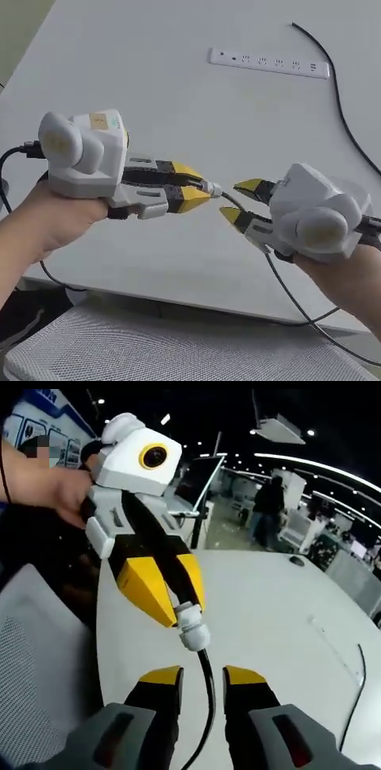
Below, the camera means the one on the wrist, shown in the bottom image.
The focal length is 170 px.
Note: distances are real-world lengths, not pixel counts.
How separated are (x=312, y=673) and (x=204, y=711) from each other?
0.904 ft

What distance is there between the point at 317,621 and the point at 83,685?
0.657 m

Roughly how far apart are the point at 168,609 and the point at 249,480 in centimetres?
523.0

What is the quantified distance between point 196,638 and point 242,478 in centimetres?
526.0

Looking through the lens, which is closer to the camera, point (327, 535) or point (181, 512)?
point (181, 512)

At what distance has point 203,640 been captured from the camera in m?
0.103

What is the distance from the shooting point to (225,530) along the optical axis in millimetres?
3656

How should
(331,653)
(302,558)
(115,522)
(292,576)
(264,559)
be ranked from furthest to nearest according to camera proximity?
(302,558) > (264,559) > (292,576) > (331,653) > (115,522)

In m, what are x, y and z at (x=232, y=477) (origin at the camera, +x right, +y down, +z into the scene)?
(1.227, -3.051, 4.222)

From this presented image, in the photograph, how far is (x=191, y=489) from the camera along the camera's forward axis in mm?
622

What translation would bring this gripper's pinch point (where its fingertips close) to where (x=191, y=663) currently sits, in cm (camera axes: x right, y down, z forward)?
(-0.9, 8.5, 15.3)

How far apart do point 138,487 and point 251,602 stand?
42.2cm

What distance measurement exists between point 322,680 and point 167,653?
37.3 centimetres

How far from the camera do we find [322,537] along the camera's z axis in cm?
207.5

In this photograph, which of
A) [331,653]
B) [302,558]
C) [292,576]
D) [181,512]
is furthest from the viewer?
[302,558]

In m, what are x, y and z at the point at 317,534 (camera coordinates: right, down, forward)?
(2.095, -0.778, 2.146)

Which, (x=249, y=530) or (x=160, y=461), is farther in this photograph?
(x=249, y=530)

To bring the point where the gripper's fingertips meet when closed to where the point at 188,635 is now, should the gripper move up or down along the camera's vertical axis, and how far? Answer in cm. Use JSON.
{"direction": "up", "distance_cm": 3.1}

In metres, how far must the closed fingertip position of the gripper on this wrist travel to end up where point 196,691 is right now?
0.160

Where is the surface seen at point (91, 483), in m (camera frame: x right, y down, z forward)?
(-0.093, -0.089, 0.117)

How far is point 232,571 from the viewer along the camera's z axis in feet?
1.902

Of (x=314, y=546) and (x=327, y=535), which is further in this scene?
(x=314, y=546)

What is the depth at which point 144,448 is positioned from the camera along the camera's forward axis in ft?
0.341

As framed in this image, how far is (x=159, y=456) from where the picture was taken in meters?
0.117

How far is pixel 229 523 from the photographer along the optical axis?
409.3 cm

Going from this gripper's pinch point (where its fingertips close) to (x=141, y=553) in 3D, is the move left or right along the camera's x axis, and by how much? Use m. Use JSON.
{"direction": "left", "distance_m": 0.041}

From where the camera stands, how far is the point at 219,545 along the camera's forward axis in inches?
111.80
